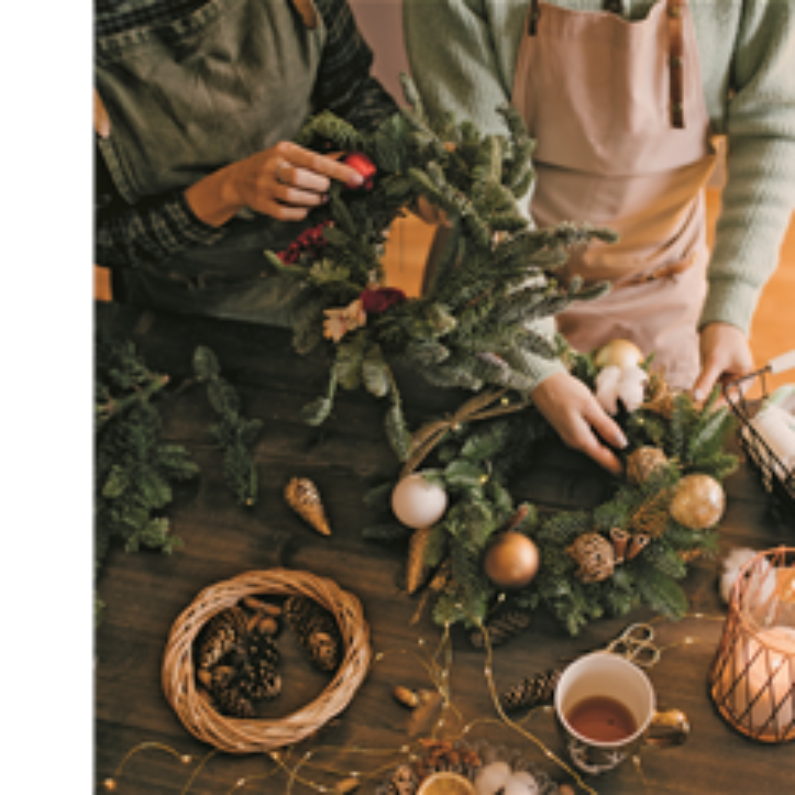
In this picture, how far from the camera is the glass candle holder at 783,644? Answer: Around 89.3cm
Calculate the distance from the glass candle holder at 783,644 to the christmas wreath at 466,285. Answer: Around 46.4cm
In this image, is the white ceramic cup at 628,697 over 220cm away from the camera? Reply YES or NO. Answer: NO
Taking the rattan wreath ring at 262,727 as the closer one, how much farther is the point at 631,163? Answer: Around 55.1cm
Between the point at 446,90 and the christmas wreath at 466,285, what's closest to the camera? Answer: The christmas wreath at 466,285
how far away is the point at 618,618 from the camera in this shot Answer: Around 101.6cm
Is the point at 324,84 at less than 60cm from the camera? Reply YES or NO. Answer: NO
How far is the white ceramic cup at 628,697 from the rattan wreath ring at 262,727? Answer: Around 32.1cm
